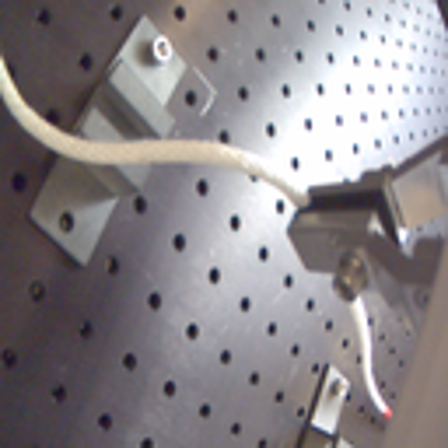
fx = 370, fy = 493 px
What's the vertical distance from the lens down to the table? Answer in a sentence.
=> The camera is 15.4 centimeters above the table.
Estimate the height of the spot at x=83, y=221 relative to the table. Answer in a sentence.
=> Relative to the table, the height of the spot at x=83, y=221 is 0.0 centimeters.
